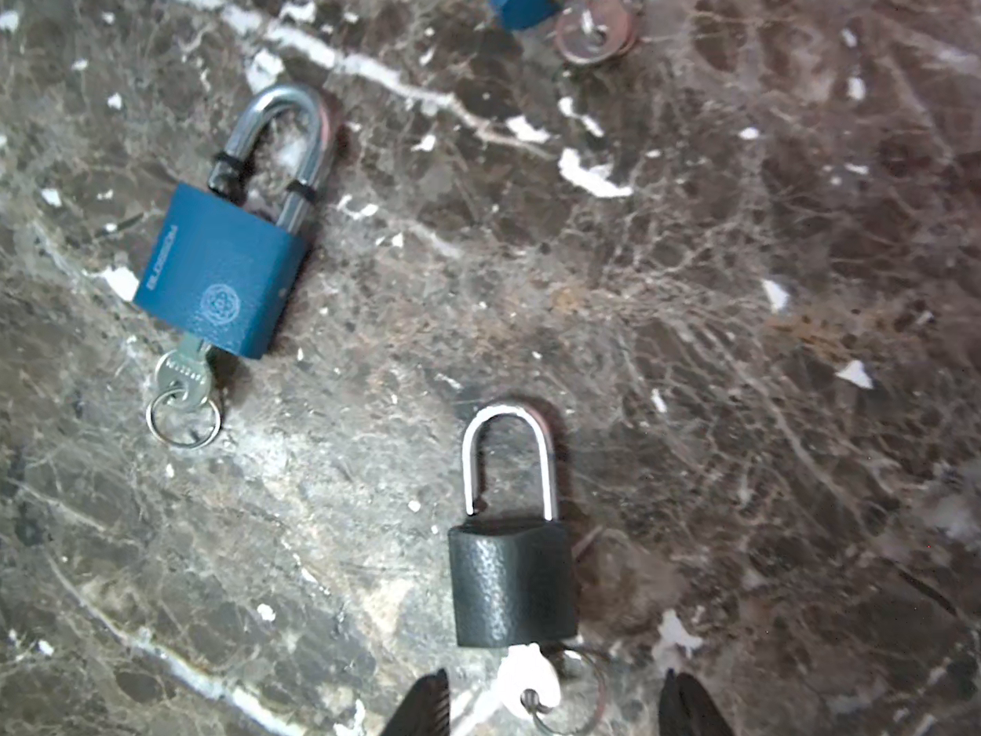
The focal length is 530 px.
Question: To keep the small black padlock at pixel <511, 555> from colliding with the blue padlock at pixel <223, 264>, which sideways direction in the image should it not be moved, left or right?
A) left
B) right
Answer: A) left

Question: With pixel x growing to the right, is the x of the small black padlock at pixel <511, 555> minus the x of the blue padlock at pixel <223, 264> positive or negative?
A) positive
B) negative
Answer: A) positive

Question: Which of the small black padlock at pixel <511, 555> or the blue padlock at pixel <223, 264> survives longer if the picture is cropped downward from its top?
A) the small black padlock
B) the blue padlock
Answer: A) the small black padlock

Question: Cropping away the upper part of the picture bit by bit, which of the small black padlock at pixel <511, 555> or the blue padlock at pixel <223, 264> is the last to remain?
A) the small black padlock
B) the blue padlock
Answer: A) the small black padlock

